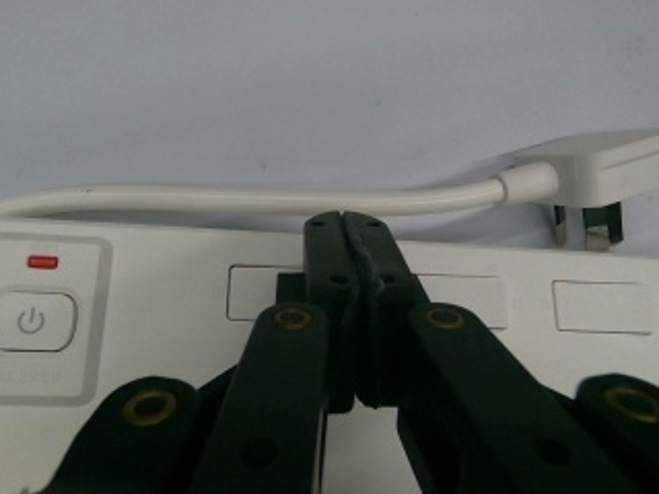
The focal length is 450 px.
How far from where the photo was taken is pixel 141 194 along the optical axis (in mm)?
128

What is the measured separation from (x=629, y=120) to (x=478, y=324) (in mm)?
151

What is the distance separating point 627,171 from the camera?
128 mm

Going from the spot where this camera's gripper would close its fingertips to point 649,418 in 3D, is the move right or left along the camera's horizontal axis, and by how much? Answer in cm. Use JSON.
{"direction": "right", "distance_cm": 3.5}

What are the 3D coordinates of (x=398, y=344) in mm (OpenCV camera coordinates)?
(12, 17, 80)

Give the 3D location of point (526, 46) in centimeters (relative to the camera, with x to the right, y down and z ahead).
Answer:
(7.7, -7.9, 17.7)

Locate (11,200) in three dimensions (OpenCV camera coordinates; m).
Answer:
(-0.092, -0.013, 0.124)

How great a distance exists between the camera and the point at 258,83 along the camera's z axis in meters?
0.154

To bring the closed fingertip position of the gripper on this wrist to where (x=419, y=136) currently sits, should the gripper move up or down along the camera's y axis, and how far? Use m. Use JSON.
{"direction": "up", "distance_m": 0.041}

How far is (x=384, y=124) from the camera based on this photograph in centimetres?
15.8

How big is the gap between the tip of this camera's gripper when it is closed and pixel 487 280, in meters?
0.039

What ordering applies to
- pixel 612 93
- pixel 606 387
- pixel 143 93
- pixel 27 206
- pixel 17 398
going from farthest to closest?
pixel 612 93
pixel 143 93
pixel 27 206
pixel 17 398
pixel 606 387

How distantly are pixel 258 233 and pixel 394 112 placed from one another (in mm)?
76

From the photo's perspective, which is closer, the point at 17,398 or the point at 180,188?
the point at 17,398

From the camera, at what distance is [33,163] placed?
0.440 ft

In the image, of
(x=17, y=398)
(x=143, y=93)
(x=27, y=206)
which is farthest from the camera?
(x=143, y=93)

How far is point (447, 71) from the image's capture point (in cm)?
16.8

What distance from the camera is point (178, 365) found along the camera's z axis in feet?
0.341

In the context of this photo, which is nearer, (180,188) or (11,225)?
(11,225)

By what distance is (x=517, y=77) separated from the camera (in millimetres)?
173

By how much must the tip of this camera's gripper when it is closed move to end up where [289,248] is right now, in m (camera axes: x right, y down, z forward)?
(-0.016, -0.002, 0.002)

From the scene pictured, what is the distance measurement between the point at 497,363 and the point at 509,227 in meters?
0.103

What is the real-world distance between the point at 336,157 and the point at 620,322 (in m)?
0.097

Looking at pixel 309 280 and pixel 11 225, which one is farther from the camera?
pixel 11 225

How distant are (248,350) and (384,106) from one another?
0.119 meters

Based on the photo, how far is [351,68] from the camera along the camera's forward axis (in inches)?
6.36

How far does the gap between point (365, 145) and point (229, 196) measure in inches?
2.12
